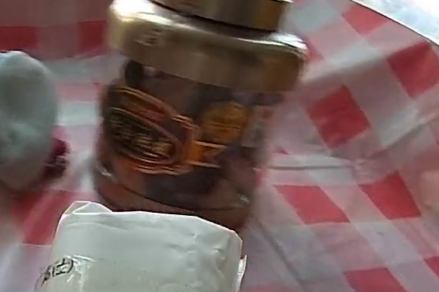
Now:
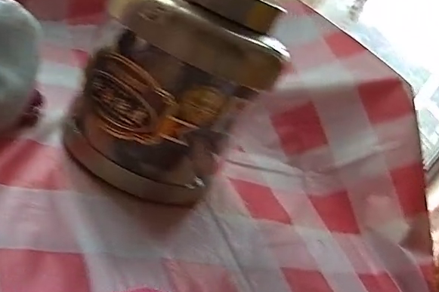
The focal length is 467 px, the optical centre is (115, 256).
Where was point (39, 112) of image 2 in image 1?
[64, 159]
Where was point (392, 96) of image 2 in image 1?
[424, 62]
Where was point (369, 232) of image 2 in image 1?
[429, 211]
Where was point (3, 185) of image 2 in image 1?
[38, 245]
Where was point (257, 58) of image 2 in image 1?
[271, 59]
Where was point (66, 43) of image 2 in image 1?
[83, 78]
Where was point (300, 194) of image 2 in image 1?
[351, 186]
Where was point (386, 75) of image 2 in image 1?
[413, 41]
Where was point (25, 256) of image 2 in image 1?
out of view
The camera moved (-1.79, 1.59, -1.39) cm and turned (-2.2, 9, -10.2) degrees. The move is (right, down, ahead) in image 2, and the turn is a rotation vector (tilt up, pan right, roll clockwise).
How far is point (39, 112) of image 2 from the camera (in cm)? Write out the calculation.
Match in image 1: (64, 159)
Lens distortion: too large to triangulate
Depth by eye ≈ 36.6 cm
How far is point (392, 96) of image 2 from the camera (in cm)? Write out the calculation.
Match in image 1: (424, 62)
Lens distortion: too large to triangulate
Depth by eye ≈ 44.0 cm
